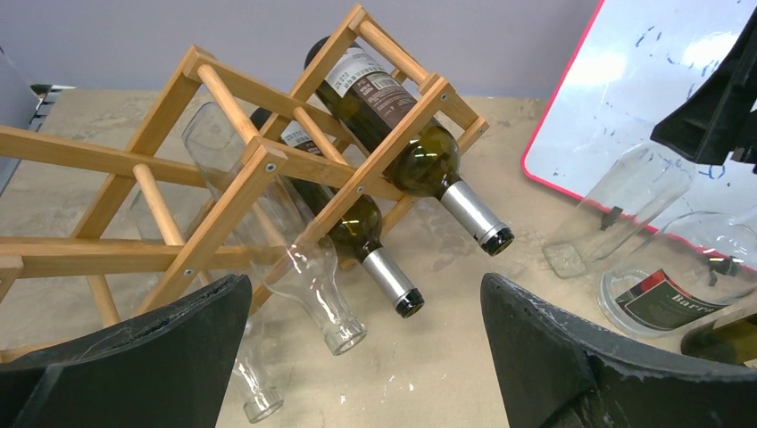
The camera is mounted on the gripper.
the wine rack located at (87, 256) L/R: left
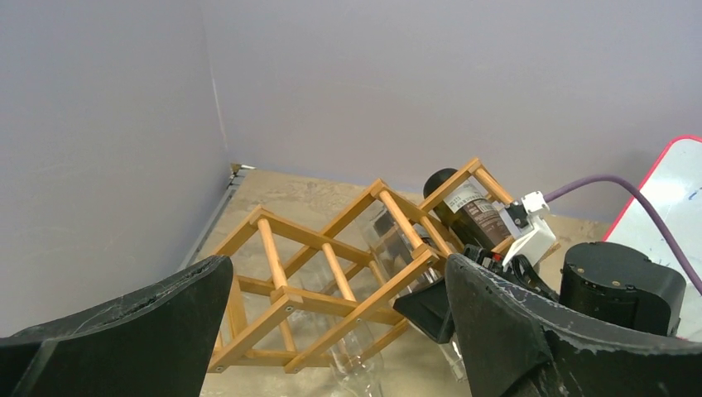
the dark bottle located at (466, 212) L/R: right
